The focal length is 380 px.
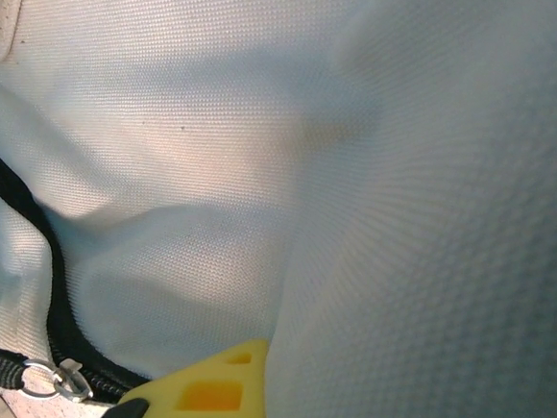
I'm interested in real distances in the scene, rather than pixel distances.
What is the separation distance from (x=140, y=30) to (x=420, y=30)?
0.247ft

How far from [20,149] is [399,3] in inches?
5.68

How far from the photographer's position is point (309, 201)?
3.55 inches

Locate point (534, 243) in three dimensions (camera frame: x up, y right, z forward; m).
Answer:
(-0.004, 0.029, 0.042)

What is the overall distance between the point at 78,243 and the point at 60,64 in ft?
0.208

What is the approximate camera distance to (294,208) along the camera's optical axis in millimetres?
95

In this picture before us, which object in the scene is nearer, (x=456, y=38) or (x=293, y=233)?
(x=456, y=38)

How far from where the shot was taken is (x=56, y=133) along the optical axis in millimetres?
135

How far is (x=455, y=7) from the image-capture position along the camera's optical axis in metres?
0.067

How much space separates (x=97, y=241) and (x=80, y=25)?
71 mm

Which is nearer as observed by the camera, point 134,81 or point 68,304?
point 134,81

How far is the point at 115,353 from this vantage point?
5.21 inches

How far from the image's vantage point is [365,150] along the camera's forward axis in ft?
0.254

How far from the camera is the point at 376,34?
76 mm

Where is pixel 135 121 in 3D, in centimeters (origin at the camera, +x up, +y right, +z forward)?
(2.6, -4.3, 11.3)

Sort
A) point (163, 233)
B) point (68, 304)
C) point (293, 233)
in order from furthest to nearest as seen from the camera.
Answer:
point (68, 304), point (163, 233), point (293, 233)

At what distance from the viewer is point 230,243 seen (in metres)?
0.105

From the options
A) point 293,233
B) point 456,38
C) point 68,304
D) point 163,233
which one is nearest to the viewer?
point 456,38

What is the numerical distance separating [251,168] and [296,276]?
3.3cm

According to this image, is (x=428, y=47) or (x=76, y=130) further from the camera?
(x=76, y=130)

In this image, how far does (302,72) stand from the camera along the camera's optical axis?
87 mm

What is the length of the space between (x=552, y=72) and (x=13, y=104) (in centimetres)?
16.9

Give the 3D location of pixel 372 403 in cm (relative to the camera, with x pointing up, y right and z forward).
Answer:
(-2.6, 1.2, 4.9)
